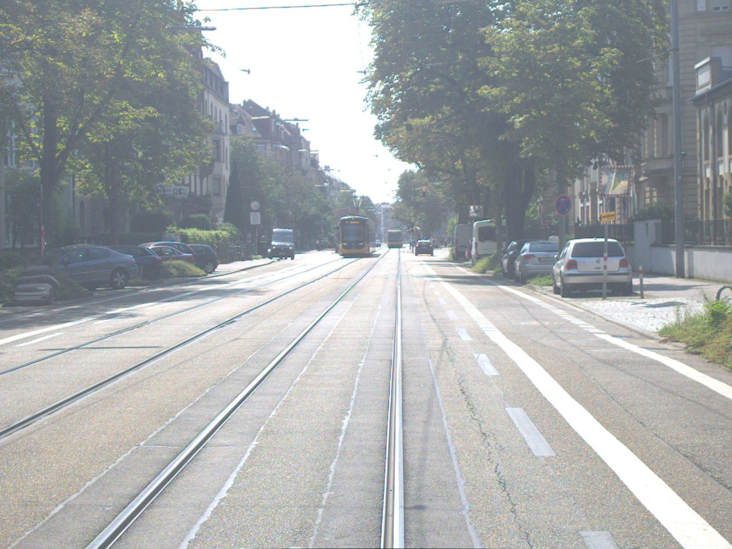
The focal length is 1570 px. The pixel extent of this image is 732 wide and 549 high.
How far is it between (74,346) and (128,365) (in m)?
3.83

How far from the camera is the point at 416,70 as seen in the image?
6429cm

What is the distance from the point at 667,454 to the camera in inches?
445

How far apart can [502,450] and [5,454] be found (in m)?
3.62

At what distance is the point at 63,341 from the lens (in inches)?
928

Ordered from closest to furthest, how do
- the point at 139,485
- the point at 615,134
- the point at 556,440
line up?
the point at 139,485 < the point at 556,440 < the point at 615,134

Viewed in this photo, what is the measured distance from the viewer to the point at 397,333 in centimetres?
2388

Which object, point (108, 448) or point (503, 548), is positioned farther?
point (108, 448)

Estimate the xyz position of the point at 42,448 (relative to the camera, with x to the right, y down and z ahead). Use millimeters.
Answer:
(-2388, 1275, 11578)

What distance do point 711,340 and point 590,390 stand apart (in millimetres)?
5675

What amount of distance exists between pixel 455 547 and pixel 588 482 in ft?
6.98

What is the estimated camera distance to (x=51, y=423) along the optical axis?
13.2 meters

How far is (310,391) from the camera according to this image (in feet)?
51.0

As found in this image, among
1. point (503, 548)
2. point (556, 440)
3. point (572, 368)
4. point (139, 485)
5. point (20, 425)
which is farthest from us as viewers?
point (572, 368)

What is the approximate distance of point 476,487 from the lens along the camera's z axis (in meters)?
9.67

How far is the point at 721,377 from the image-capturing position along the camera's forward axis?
17.1 metres

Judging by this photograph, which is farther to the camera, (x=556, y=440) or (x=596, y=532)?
(x=556, y=440)

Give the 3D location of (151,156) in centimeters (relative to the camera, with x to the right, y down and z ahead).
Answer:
(-930, -510, 6798)

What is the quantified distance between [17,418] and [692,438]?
5.72m

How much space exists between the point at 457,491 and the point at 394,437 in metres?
2.38

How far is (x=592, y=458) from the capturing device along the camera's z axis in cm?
1096

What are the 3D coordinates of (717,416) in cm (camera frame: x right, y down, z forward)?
(301, 121, 1341)

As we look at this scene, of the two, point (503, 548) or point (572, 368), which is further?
point (572, 368)
